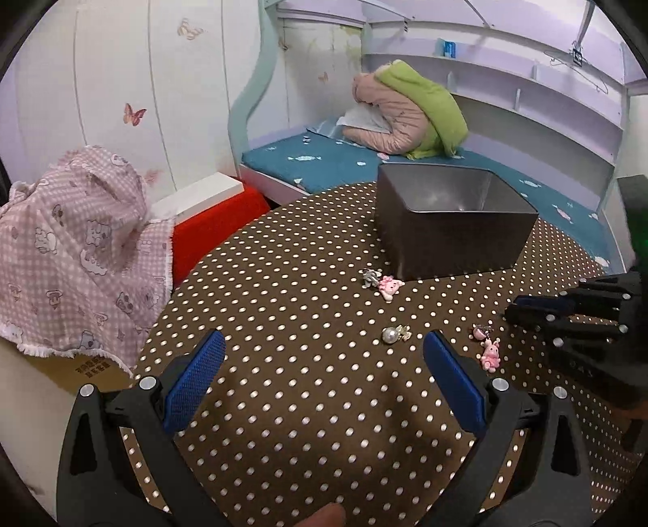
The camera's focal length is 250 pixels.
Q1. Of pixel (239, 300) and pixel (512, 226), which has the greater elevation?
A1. Pixel (512, 226)

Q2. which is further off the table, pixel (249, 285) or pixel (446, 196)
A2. Pixel (446, 196)

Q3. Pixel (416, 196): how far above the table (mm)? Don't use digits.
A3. Thirty-two millimetres

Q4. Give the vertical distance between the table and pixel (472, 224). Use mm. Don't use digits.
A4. Fifty-eight millimetres

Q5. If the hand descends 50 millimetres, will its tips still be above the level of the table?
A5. No

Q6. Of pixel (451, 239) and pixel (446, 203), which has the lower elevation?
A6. Pixel (446, 203)

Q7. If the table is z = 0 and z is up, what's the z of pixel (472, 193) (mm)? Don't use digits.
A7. Thirty-seven millimetres

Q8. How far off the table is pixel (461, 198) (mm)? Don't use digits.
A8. Twenty-nine millimetres

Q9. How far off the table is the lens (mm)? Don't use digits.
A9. One hundred fifty-three millimetres

